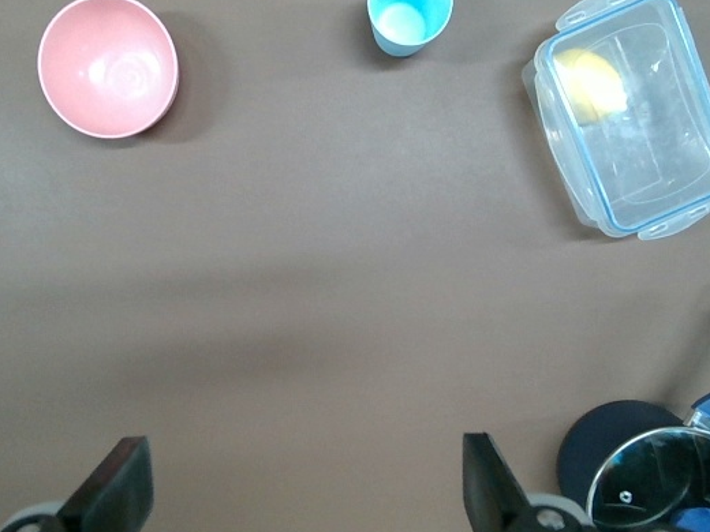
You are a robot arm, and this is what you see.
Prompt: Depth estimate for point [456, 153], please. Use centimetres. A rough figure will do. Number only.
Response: 57

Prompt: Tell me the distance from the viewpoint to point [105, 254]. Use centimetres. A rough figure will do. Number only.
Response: 57

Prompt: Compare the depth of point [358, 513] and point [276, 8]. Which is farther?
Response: point [358, 513]

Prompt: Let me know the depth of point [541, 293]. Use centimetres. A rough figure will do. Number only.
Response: 59

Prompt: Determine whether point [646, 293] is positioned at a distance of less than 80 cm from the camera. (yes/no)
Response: yes

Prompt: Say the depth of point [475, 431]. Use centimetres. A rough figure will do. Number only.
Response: 61

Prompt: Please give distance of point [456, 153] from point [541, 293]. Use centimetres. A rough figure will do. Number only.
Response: 18

